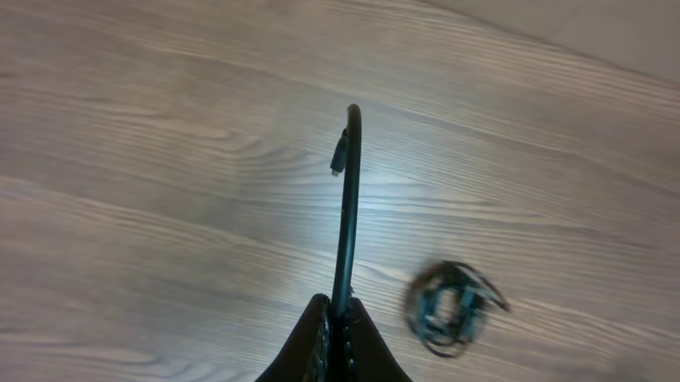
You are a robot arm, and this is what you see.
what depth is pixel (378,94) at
46.9cm.
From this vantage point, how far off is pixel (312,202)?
44.6cm.
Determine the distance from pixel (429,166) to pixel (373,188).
8.5cm.
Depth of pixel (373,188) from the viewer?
45.8cm.
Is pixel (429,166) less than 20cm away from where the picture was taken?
No.
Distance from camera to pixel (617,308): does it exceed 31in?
No.
